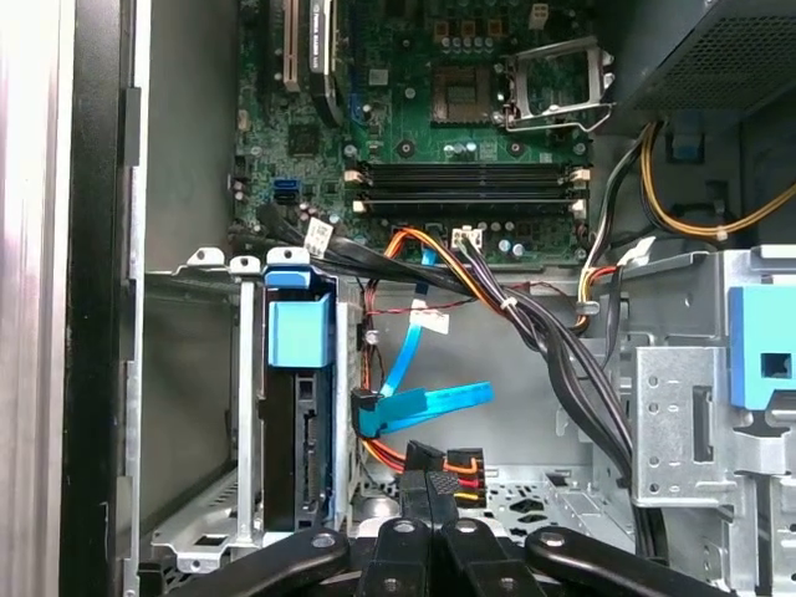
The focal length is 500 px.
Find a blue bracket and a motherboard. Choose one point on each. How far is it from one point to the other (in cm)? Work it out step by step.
Blue bracket: at (761, 323), depth ~ 17.6 cm
Motherboard: at (374, 106), depth ~ 34.1 cm
Offset across the image ~ 20.6 cm
Depth offset = 34.1 - 17.6 = 16.5 cm
Distance = sqrt(offset across the image**2 + depth offset**2) = sqrt(20.6**2 + 16.5**2) = 26.4 cm
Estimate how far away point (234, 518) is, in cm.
23.1
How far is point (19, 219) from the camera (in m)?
0.372
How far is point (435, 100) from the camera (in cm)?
33.9
